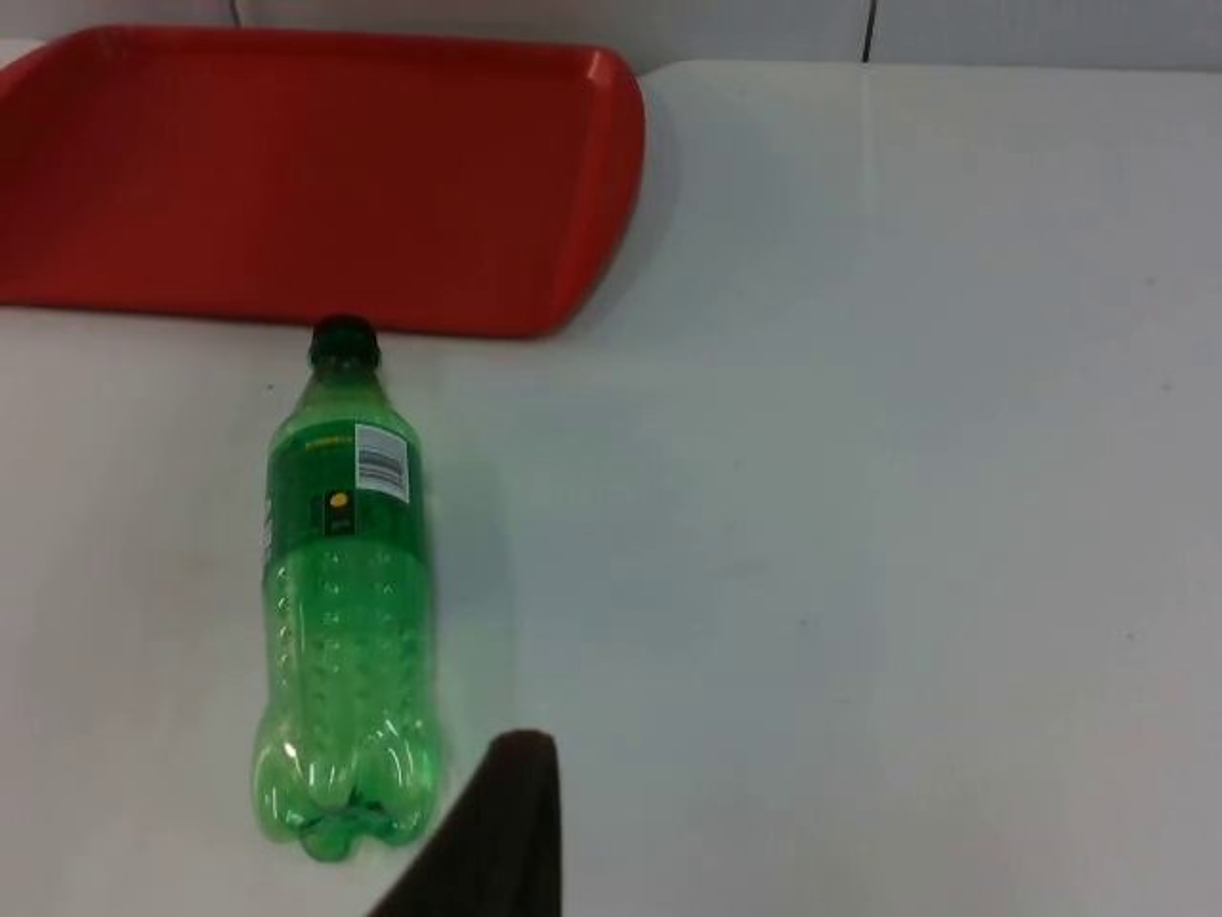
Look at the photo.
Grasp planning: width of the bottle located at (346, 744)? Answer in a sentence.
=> The bottle located at (346, 744) measures 2.3 in across.
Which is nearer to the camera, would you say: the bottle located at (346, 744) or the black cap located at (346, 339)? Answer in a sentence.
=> Comparing how far the bottle located at (346, 744) and the black cap located at (346, 339) are from the camera, the nearer is the bottle.
